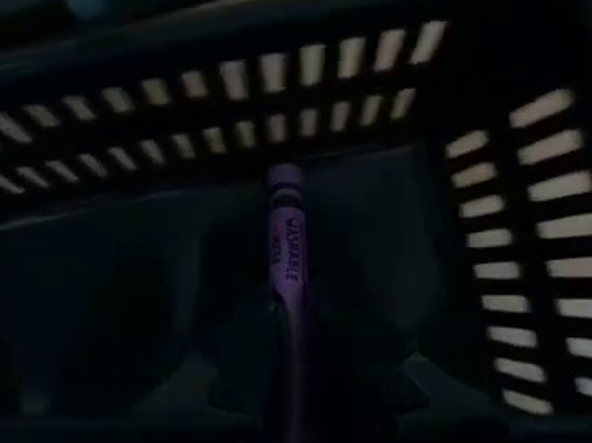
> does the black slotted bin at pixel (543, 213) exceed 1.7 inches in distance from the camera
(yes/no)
Yes.
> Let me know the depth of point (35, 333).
5.2 inches.
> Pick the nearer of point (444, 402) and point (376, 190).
Point (444, 402).
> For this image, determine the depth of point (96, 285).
5.2 inches.
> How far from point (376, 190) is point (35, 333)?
3.7 inches.
